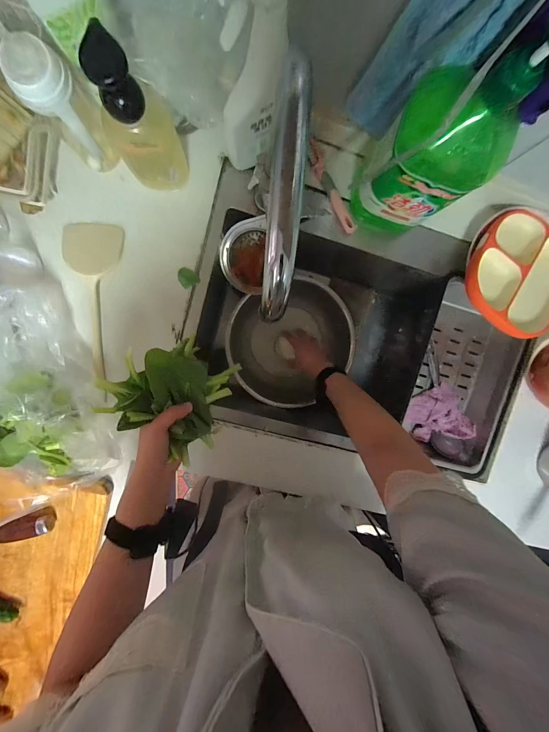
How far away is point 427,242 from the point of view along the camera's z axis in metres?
0.54

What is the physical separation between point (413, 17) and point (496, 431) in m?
0.65

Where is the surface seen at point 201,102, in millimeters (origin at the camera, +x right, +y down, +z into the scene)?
(-100, -358, 380)

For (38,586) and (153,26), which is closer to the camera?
(153,26)

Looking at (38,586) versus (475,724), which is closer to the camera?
(475,724)

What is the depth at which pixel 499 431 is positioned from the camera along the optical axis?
568 millimetres

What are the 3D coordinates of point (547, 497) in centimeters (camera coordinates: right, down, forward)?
(56.5, 27.3, 58.1)

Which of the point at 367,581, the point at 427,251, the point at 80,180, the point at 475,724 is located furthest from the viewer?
the point at 427,251

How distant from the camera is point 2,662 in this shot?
49.4 cm

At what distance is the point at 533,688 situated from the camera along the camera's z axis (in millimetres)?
140

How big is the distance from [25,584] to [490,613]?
68.0 centimetres

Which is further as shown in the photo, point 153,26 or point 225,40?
point 153,26

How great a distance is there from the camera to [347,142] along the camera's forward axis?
1.537ft

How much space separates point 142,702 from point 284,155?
1.190ft

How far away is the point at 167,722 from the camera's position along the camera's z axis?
0.17m

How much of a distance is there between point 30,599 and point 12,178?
2.259 feet

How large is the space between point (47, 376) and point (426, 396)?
0.70m

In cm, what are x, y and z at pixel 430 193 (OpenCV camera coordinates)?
(20.9, -23.1, 37.6)

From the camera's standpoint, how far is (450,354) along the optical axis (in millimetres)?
612

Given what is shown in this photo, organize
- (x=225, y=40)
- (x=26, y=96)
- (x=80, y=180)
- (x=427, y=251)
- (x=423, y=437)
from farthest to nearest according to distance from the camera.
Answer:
(x=423, y=437) → (x=427, y=251) → (x=80, y=180) → (x=26, y=96) → (x=225, y=40)

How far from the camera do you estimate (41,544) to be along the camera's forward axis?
0.48 meters

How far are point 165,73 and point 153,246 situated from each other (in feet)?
0.71

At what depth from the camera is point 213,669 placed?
7.26 inches
